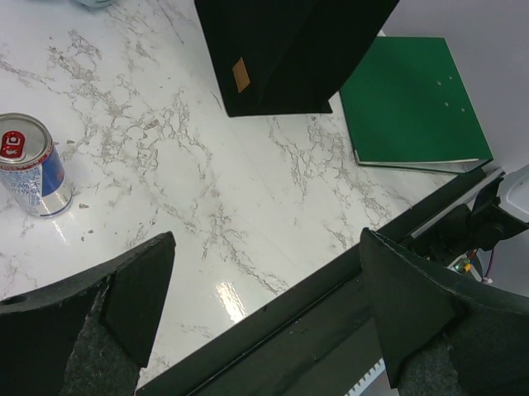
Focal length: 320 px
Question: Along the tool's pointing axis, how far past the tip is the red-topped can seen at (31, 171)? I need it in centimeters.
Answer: 11.2 cm.

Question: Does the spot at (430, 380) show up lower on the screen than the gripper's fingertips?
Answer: Yes.

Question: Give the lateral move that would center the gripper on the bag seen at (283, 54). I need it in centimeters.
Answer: 2.1 cm to the right.

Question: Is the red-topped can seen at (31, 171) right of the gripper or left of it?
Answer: Left.

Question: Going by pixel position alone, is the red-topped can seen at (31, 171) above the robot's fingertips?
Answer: Yes.

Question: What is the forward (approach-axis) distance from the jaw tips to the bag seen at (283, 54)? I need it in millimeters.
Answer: 314 mm.

